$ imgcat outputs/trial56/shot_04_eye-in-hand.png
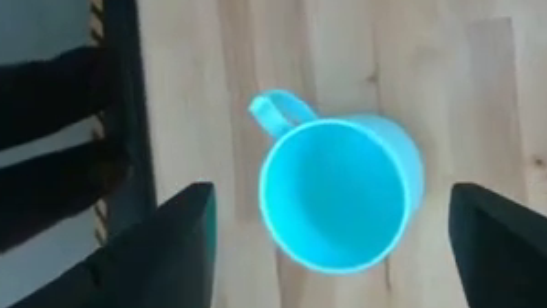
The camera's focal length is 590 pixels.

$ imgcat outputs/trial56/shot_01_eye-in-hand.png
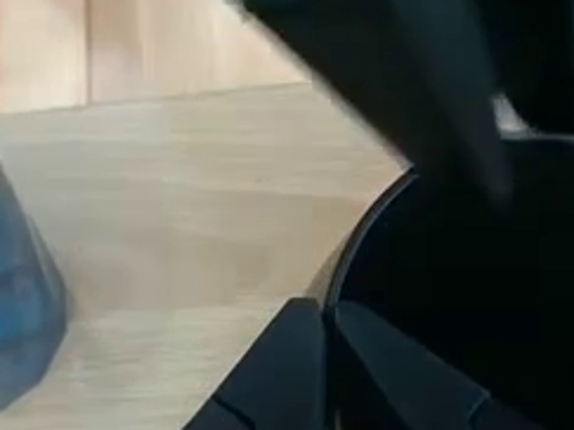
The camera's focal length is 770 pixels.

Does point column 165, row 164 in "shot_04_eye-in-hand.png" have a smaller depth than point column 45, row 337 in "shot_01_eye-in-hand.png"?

No.

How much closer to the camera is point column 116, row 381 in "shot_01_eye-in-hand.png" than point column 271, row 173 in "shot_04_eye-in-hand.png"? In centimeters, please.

10.3 cm.

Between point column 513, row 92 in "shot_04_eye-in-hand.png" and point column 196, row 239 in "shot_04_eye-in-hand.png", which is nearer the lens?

Point column 196, row 239 in "shot_04_eye-in-hand.png".

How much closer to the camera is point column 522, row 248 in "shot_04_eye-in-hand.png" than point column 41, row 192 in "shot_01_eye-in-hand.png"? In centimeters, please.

18.5 cm.

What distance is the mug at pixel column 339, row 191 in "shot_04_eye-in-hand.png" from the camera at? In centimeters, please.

Approximately 41.4 cm.

